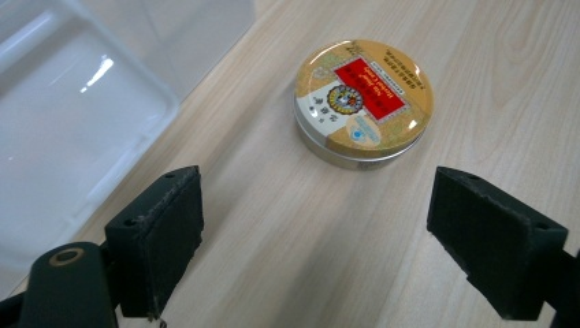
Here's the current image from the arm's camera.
From where this photo was taken, how far away is the tin located at x=363, y=103 in cm? Digits only. -> 14.7
Report the depth value at the surface at x=233, y=168. (Unit: cm) Digits only. -> 15.8
The surface at x=233, y=168 to the tin located at x=363, y=103, how far in cm? Digits only. -> 7.5
how far away is the surface at x=475, y=90 from the camera in this shot
(Unit: cm) Digits only. -> 18.1
